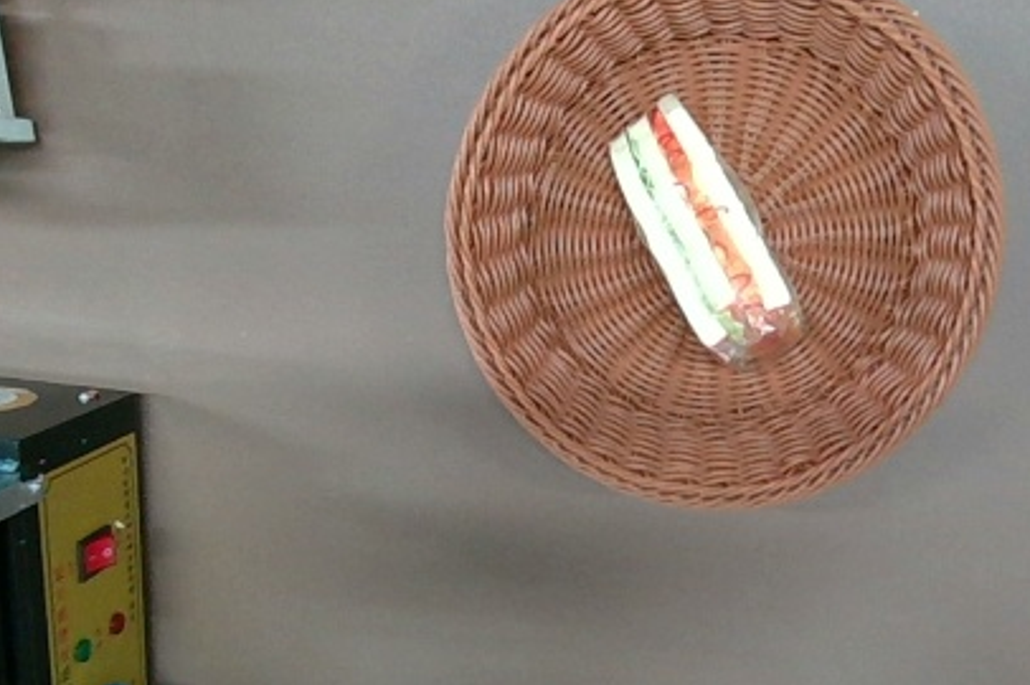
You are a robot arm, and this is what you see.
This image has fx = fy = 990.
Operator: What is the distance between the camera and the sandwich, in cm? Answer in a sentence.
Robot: It's 48.0 centimetres away.
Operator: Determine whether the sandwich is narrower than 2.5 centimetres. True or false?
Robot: false
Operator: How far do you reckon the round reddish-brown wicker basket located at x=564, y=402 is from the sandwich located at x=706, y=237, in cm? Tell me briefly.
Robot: 14.1 centimetres or so.
